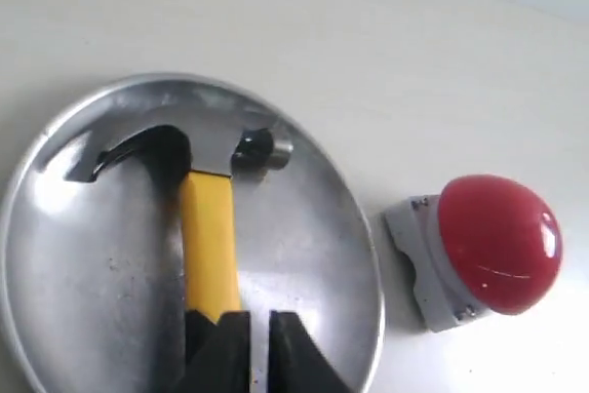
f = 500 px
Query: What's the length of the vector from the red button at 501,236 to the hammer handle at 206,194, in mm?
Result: The distance is about 169 mm.
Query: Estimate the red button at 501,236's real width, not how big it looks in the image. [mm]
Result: My estimate is 64 mm.
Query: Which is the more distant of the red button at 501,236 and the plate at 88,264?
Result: The more distant is the red button.
